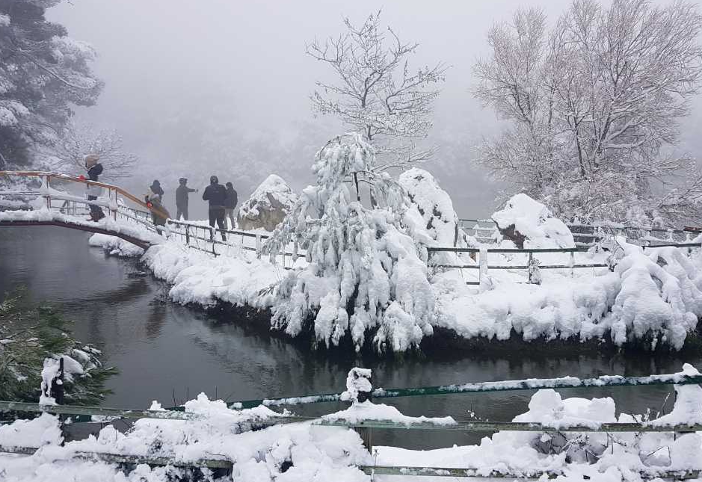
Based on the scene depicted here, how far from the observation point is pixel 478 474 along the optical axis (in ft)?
11.6

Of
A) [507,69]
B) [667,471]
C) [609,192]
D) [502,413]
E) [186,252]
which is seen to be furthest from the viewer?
[507,69]

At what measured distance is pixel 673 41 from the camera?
21.5 metres

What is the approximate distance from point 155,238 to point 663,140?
21.5 meters

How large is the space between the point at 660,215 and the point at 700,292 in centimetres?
1167

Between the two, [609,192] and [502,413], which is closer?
[502,413]

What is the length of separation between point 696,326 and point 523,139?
51.5 ft

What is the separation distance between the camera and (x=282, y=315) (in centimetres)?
1117

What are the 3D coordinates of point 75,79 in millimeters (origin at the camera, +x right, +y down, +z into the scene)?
(-15961, -9309, 30557)

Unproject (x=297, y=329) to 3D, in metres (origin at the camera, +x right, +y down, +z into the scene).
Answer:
(-1.11, 1.85, 10.88)

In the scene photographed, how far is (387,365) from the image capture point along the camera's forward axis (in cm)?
988

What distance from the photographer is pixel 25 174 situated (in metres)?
15.8

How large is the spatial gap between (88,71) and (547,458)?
35.5 metres

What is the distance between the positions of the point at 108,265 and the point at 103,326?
7.56 metres

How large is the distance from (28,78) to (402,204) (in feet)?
82.2

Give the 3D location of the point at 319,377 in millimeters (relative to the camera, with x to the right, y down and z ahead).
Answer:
(-574, 2490, 9427)

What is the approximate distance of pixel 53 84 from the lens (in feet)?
100

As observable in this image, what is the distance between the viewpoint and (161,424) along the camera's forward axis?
14.6 ft

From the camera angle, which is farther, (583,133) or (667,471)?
(583,133)

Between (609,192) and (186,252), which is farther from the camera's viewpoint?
(609,192)

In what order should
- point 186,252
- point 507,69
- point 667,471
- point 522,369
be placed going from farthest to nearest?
point 507,69
point 186,252
point 522,369
point 667,471

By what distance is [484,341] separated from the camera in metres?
10.6

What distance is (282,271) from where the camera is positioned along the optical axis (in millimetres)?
13153
